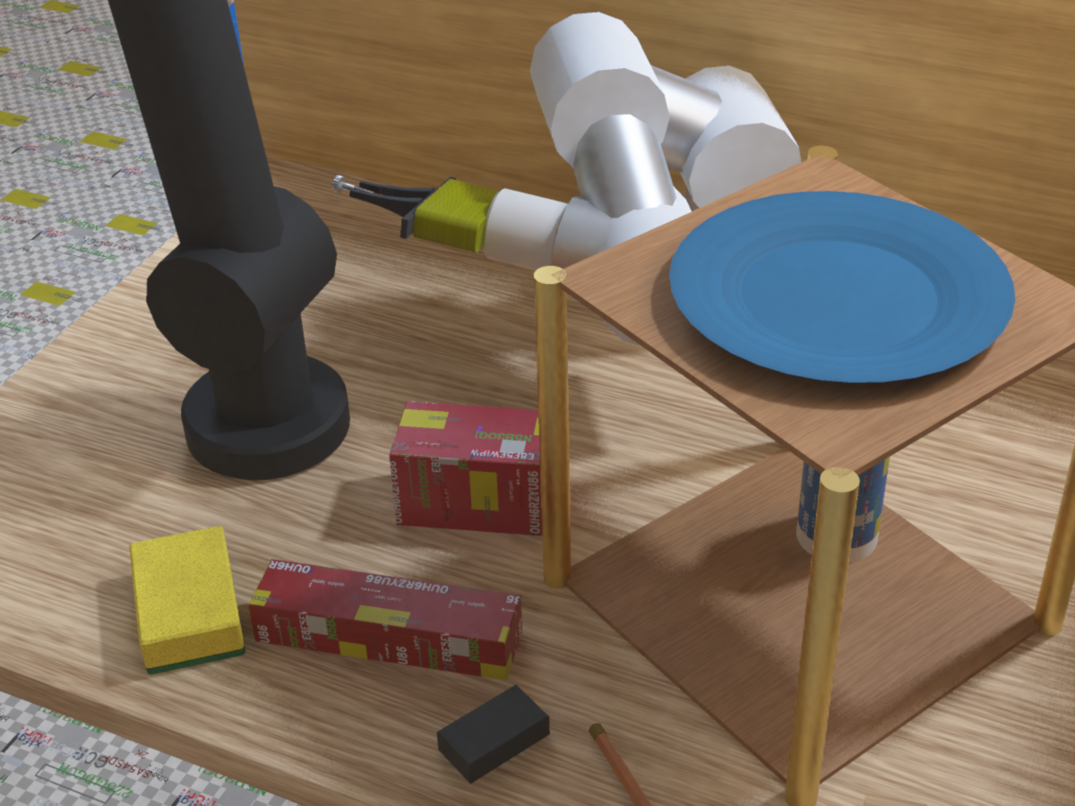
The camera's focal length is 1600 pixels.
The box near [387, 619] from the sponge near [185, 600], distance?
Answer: Estimated: 15.4 centimetres.
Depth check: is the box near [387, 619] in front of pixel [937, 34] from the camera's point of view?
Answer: Yes.
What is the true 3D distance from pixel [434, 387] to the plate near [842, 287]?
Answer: It's about 49.3 centimetres.
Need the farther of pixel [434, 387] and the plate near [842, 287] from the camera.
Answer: Pixel [434, 387], it's more distant.
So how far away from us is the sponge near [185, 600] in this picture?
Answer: Depth: 117.5 centimetres.
